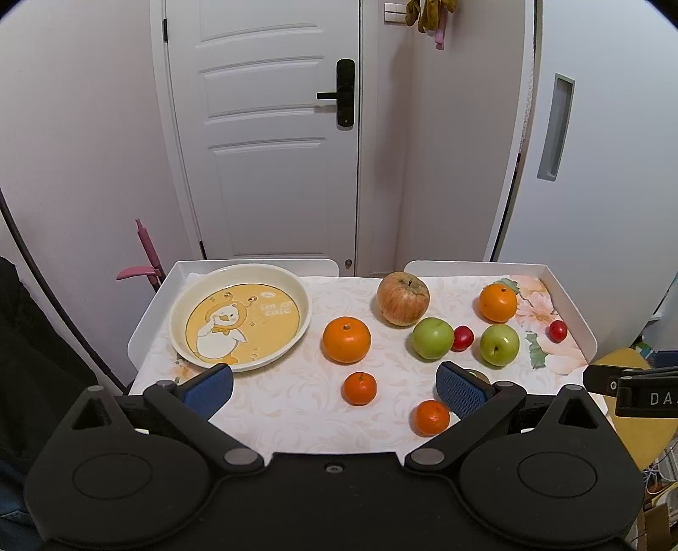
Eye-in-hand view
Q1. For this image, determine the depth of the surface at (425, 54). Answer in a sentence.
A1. Along the camera's viewing axis, the surface at (425, 54) is 75.6 cm out.

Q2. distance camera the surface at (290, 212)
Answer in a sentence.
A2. From the lens, the surface at (290, 212) is about 137.4 cm away.

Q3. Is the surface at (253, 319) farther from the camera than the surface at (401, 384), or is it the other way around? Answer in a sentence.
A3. Measured from the camera, the farther of the surface at (253, 319) and the surface at (401, 384) is the surface at (253, 319).

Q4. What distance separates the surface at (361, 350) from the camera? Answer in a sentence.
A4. The surface at (361, 350) appears at a camera distance of 36.7 cm.

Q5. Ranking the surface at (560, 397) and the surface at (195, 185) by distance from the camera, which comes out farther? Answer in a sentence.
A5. As for the surface at (560, 397) and the surface at (195, 185), the farther away is the surface at (195, 185).

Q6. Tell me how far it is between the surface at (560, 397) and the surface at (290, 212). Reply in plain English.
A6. Straight-line distance, the surface at (560, 397) to the surface at (290, 212): 138.4 cm.

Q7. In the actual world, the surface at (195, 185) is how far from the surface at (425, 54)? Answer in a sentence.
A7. Taking depth into account, the surface at (195, 185) and the surface at (425, 54) are 108.7 cm apart.

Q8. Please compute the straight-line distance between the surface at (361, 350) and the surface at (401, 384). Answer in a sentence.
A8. The estimated distance from the surface at (401, 384) to the surface at (361, 350) is 6.4 cm.

